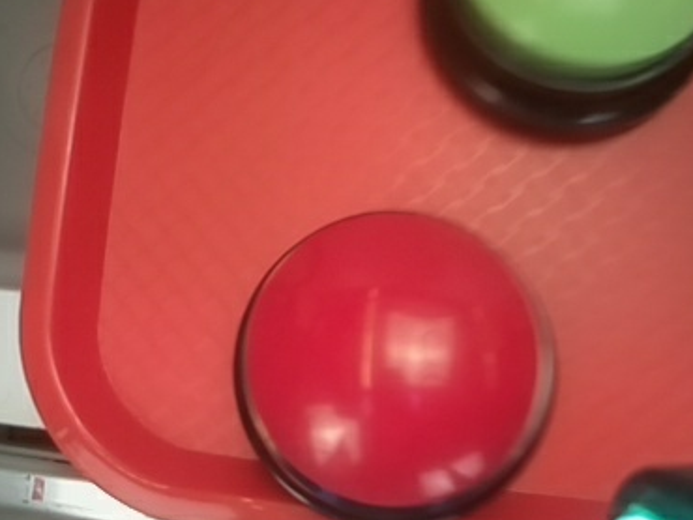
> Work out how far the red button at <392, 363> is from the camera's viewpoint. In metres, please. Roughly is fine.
Approx. 0.14 metres
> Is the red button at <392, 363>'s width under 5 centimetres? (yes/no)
No
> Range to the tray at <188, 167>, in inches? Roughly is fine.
Approx. 7 inches
